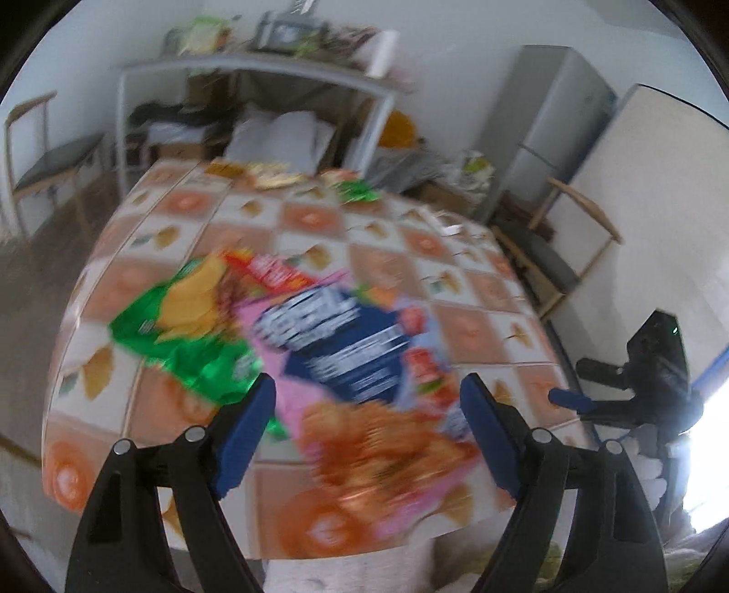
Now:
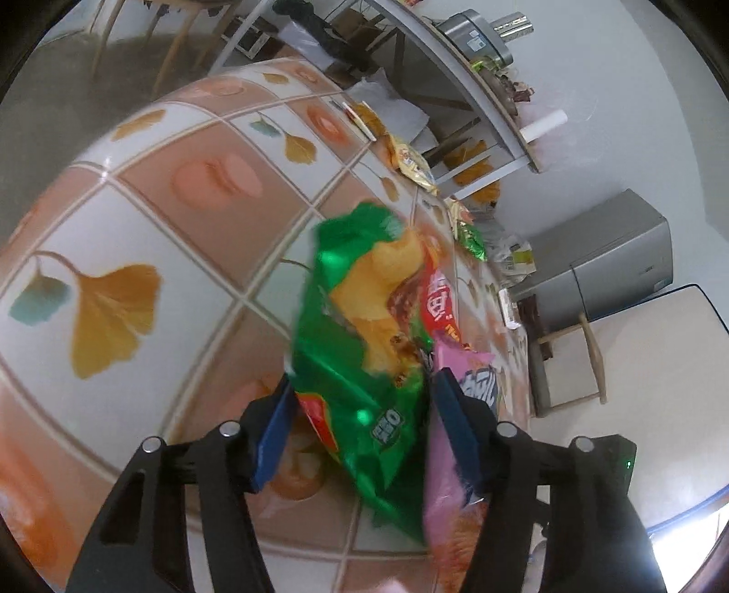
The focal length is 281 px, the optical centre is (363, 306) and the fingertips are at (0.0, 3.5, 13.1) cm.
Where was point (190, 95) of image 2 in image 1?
[96, 252]
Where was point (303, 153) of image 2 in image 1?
[169, 237]
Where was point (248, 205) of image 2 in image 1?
[142, 289]
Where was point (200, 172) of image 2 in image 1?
[113, 291]
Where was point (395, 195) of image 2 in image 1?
[257, 211]
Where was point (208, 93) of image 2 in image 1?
[103, 244]
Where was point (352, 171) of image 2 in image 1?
[212, 220]
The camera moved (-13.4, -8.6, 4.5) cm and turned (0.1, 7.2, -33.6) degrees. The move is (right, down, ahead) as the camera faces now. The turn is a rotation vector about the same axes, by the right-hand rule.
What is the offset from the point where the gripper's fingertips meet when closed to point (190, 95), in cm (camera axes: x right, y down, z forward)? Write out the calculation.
In image 1: (96, 252)
Lens distortion: too large to triangulate
Depth ≈ 13.4 cm
Right of the camera ≈ -12.9 cm
Down from the camera ≈ -15.7 cm
From the fingertips = (right, down, depth) - fingertips = (-12.9, -15.7, 13.4) - (0.0, 3.5, 13.1) = (-12.9, -19.2, 0.3) cm
Between the fingers? no
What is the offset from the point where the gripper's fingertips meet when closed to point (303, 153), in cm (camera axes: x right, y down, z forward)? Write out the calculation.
In image 1: (169, 237)
Lens distortion: too large to triangulate
Depth ≈ 20.8 cm
Right of the camera ≈ -5.1 cm
Down from the camera ≈ -12.9 cm
From the fingertips = (right, down, depth) - fingertips = (-5.1, -12.9, 20.8) - (0.0, 3.5, 13.1) = (-5.1, -16.4, 7.7) cm
Between the fingers? no
